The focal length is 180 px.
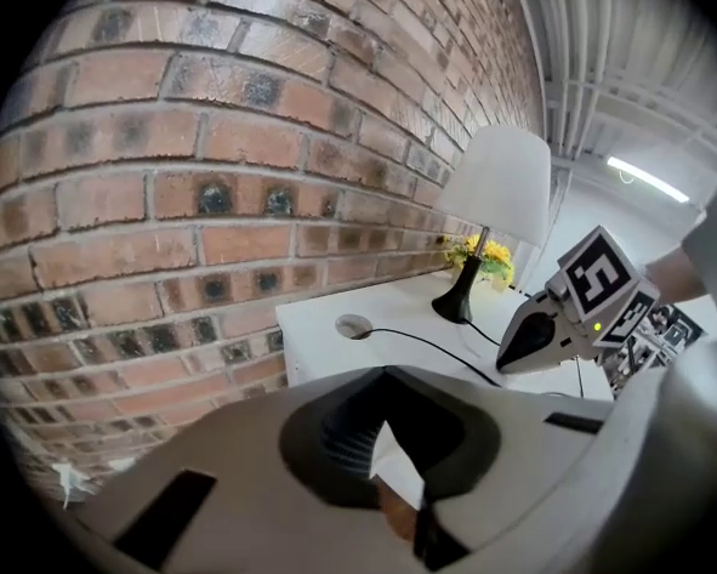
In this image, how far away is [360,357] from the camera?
0.229 meters

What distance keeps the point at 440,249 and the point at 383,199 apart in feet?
1.068

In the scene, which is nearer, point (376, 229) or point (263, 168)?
point (263, 168)

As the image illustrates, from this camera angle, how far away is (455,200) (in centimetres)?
22.9

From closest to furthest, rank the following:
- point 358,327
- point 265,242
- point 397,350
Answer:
point 265,242 → point 397,350 → point 358,327

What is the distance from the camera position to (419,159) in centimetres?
30.7

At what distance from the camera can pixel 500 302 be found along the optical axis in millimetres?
459

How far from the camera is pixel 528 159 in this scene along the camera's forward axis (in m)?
0.156

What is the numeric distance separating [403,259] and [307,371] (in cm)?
33.7

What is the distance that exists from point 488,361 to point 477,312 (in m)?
0.168

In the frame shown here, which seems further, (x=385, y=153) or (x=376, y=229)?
(x=376, y=229)

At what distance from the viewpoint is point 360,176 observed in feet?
0.850

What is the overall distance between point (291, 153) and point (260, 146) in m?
0.039

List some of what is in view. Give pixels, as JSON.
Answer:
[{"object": "pale ribbed ceiling", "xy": [621, 56]}, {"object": "lit strip light", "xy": [647, 180]}]

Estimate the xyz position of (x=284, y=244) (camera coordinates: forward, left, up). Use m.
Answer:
(0.246, 0.104, 0.058)

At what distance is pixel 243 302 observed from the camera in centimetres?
24.7

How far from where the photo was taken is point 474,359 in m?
0.248

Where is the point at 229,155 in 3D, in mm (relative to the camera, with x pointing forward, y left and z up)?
(150, 142, 136)
